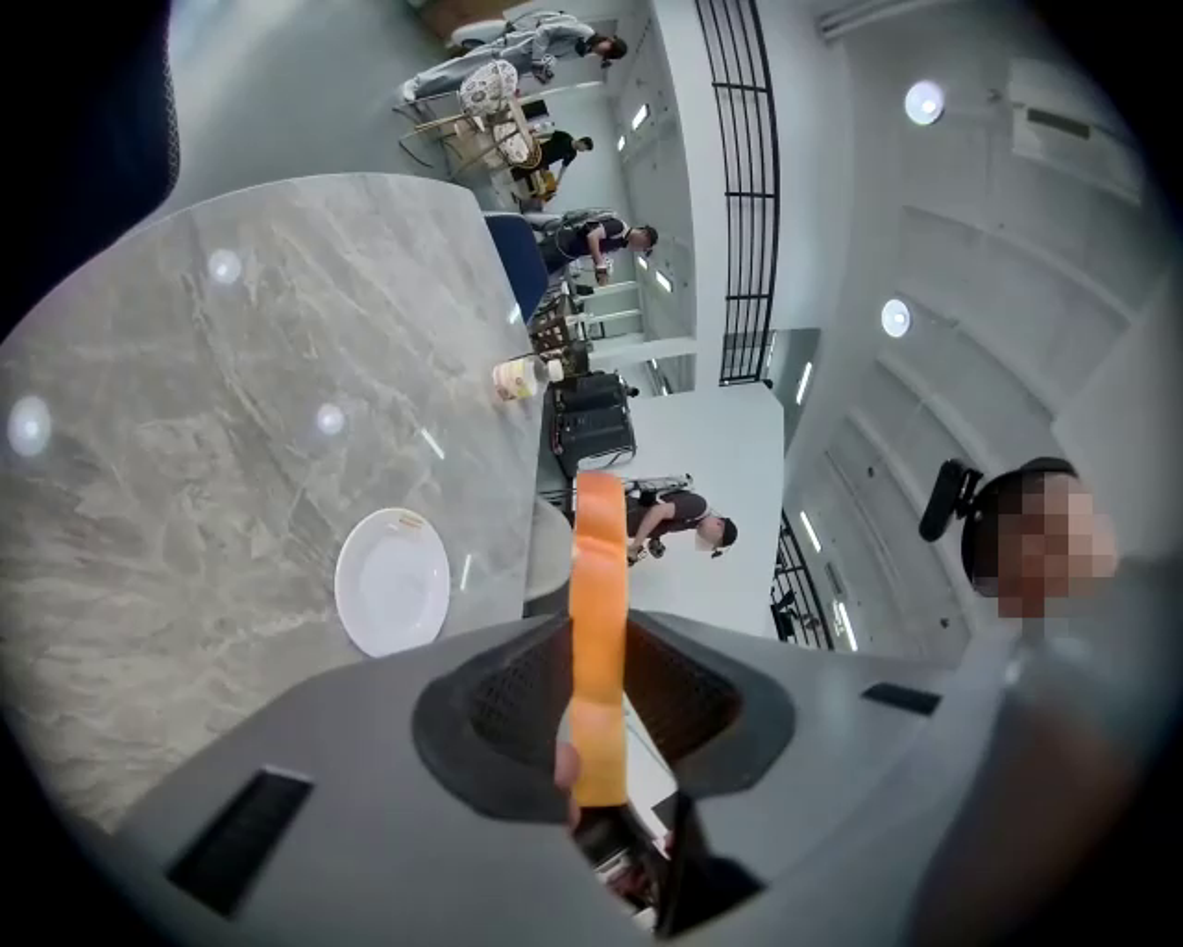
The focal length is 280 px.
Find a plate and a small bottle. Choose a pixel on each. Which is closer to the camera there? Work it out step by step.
Plate: pixel (392, 583), depth ~ 23.8 cm
Small bottle: pixel (524, 376), depth ~ 50.4 cm
Comparison: 23.8 < 50.4
Closer: plate
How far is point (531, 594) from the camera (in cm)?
65.8
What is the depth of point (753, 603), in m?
2.644
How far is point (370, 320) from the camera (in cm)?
23.9
